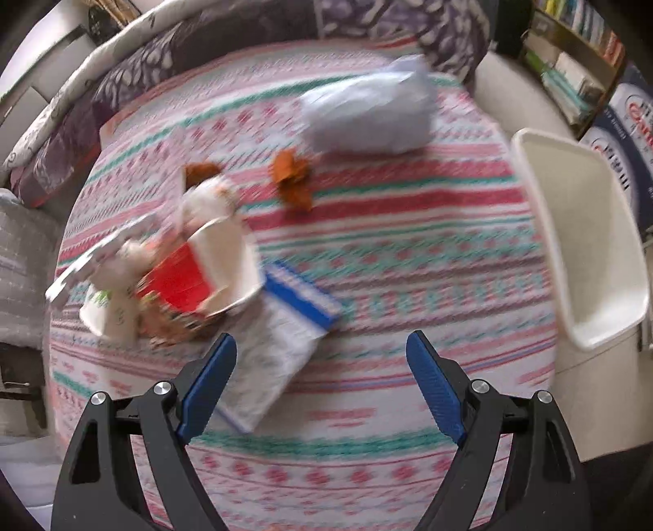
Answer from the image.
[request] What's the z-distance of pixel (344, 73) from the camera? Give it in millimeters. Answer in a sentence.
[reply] The picture puts pixel (344, 73) at a depth of 209 millimetres.
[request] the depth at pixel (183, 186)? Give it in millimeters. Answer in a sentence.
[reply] Looking through the camera, pixel (183, 186) is about 167 millimetres away.
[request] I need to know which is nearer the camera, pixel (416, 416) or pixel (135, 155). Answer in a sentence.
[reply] Of pixel (416, 416) and pixel (135, 155), the lower depth value goes to pixel (416, 416).
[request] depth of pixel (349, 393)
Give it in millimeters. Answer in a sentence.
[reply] The depth of pixel (349, 393) is 140 millimetres.
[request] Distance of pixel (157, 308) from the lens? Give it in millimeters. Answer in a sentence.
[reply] From where the picture was taken, pixel (157, 308) is about 119 millimetres away.
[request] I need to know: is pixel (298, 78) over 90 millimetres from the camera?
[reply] yes
